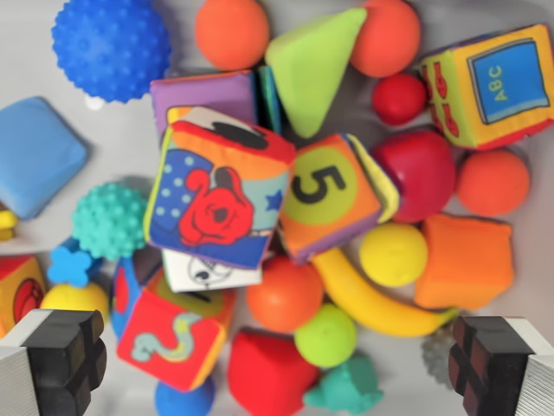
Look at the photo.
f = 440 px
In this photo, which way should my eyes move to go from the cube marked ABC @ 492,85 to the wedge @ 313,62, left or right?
left
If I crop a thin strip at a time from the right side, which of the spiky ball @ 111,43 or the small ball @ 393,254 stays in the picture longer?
the spiky ball
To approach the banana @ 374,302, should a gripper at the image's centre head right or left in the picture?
right
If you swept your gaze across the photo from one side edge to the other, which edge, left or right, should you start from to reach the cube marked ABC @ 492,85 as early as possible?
right
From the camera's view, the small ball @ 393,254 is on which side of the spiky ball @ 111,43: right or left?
right
